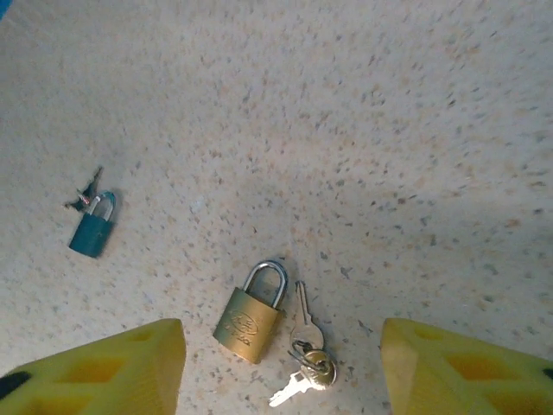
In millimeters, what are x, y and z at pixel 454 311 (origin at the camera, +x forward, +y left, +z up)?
(122, -64, -37)

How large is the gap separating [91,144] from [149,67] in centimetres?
7.5

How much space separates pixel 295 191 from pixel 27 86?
341 millimetres

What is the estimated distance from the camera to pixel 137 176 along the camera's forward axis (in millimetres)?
222

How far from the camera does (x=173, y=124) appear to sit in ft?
0.737

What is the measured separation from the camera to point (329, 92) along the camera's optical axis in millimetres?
180

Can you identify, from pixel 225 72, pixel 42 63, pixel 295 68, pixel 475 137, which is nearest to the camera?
pixel 475 137

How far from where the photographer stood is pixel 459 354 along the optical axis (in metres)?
0.071

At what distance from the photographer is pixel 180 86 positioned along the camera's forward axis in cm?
23.6

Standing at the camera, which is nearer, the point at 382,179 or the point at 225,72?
the point at 382,179

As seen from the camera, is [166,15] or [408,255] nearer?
[408,255]

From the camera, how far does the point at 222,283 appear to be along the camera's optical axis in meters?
0.168

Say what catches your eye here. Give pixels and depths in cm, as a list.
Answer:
- silver keys [304,354]: 13.8 cm
- small brass padlock [251,316]: 14.4 cm
- teal padlock [92,231]: 20.7 cm

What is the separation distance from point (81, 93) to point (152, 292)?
208mm

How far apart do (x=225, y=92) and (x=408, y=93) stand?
11.1 centimetres

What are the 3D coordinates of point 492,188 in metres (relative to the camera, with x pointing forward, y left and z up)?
(0.131, -0.084, 0.009)

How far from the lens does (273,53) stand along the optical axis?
208 millimetres

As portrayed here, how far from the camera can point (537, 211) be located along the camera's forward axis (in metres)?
0.122
